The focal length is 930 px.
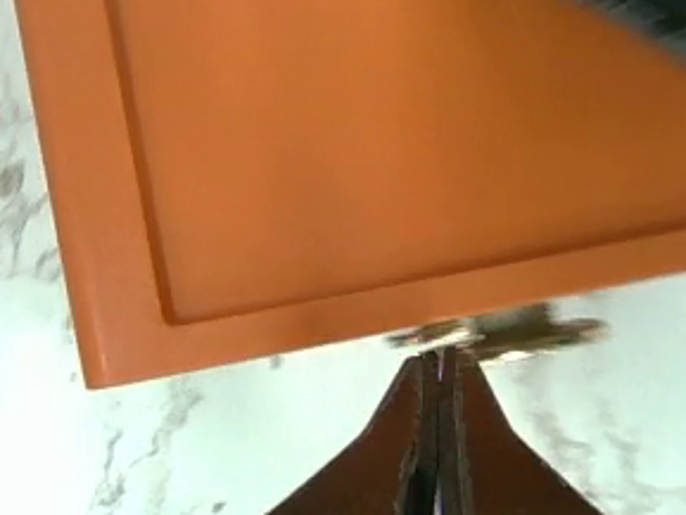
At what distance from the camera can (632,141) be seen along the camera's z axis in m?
0.170

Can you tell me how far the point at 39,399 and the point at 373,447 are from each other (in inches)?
8.86

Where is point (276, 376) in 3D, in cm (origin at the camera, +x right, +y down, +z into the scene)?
(-2.1, 3.9, 31.0)

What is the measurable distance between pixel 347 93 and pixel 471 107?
0.022 metres

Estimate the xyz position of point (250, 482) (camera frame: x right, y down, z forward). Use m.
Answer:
(-0.029, 0.073, 0.308)

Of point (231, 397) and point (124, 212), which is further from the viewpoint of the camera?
point (231, 397)

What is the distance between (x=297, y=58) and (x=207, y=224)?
0.033m

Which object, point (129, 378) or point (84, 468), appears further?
point (84, 468)

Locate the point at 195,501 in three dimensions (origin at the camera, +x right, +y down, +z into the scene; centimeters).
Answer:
(-4.7, 7.9, 30.7)

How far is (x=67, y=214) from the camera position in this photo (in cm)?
16.1

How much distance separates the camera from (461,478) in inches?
3.68

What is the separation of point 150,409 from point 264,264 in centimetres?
15.7

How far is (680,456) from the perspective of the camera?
0.317 metres

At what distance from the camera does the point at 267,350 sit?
161 millimetres

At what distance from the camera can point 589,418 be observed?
1.036 feet

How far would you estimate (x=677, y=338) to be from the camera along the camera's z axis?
31.9 cm

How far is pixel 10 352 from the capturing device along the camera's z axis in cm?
30.5

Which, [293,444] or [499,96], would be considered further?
[293,444]

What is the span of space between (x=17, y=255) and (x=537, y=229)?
0.195 metres

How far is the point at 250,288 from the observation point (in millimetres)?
164
